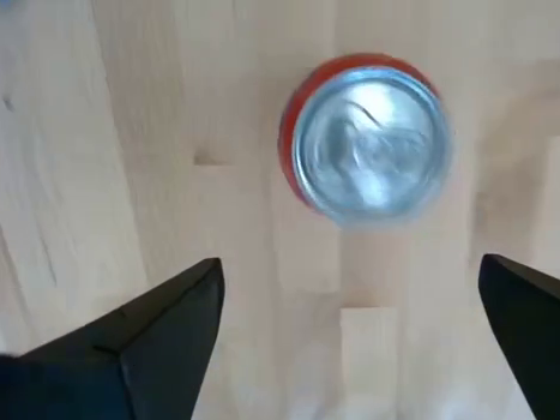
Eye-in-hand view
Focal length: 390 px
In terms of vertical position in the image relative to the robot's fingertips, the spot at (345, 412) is further down.
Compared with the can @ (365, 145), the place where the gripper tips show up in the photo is lower.
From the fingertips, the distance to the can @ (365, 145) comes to 52 mm.
